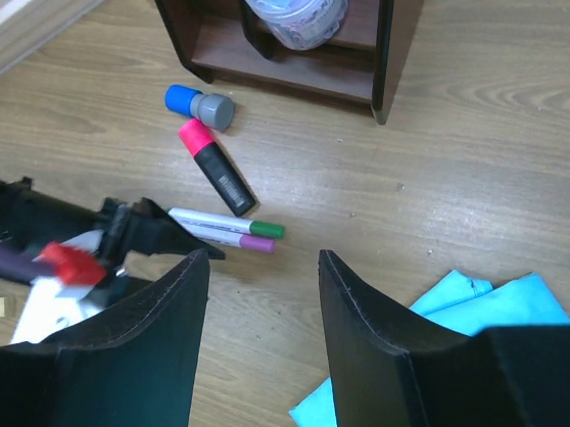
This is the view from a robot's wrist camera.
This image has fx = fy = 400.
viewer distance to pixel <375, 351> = 62 mm.
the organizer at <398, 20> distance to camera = 261 mm.
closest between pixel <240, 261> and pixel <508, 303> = Pixel <508, 303>.
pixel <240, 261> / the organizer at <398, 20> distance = 239 mm.
